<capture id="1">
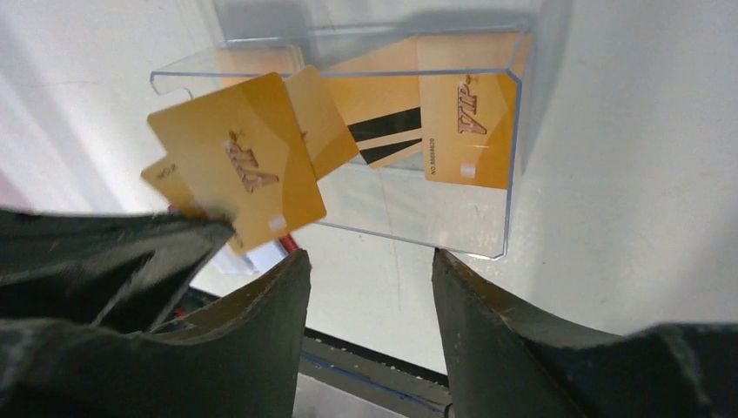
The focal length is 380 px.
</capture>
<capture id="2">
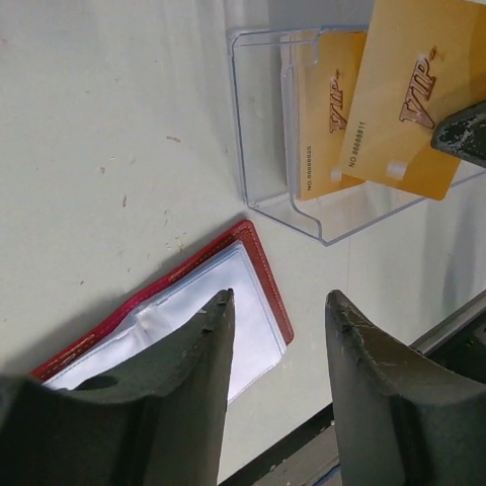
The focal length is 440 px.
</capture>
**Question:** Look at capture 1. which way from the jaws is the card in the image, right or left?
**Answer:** left

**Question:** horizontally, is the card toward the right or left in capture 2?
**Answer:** right

